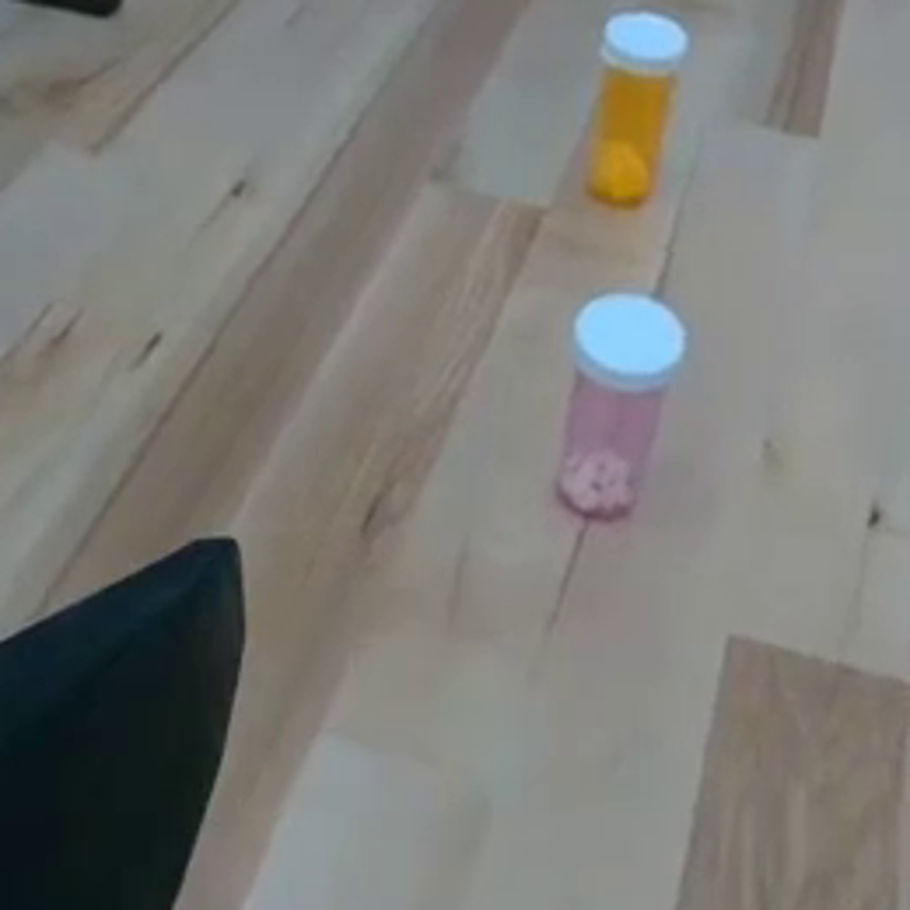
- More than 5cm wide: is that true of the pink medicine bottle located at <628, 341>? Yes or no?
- no
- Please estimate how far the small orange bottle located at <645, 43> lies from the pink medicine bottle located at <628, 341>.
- 13.6cm
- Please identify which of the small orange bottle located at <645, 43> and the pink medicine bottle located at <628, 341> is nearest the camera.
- the pink medicine bottle
